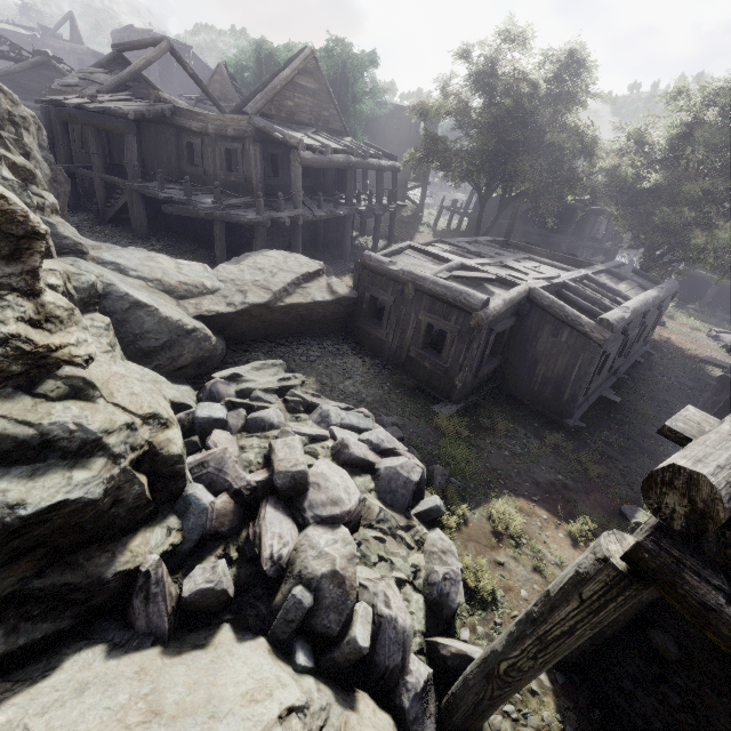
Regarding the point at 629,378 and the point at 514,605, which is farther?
the point at 629,378

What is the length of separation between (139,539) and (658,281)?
1923 cm

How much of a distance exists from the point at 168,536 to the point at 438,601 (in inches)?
148

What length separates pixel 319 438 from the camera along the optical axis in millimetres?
6977

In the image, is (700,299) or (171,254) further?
(700,299)

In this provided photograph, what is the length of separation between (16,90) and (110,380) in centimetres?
3344

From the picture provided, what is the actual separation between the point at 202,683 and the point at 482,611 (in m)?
3.99

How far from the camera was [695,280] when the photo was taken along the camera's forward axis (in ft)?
92.6

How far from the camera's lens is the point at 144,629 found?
13.2ft

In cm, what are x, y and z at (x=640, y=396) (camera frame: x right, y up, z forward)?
(992, -113, 1320)

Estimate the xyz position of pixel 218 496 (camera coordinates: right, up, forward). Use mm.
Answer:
(-2058, -1834, 5125)

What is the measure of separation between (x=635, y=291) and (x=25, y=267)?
16.6 meters

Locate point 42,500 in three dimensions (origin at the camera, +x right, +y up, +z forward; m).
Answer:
(-2.98, -1.25, 3.37)

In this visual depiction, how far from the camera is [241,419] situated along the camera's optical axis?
22.7 ft

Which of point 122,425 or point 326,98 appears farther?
point 326,98

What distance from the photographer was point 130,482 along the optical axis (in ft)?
13.7

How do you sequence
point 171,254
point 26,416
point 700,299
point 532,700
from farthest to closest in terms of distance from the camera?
point 700,299, point 171,254, point 532,700, point 26,416

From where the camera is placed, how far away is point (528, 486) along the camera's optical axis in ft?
27.3

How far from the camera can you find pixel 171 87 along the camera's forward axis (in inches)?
1973

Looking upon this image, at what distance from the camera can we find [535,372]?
35.1ft

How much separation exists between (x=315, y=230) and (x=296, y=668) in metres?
20.0

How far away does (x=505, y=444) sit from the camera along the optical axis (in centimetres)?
937

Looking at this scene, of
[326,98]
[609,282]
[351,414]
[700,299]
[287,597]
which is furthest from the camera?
[700,299]
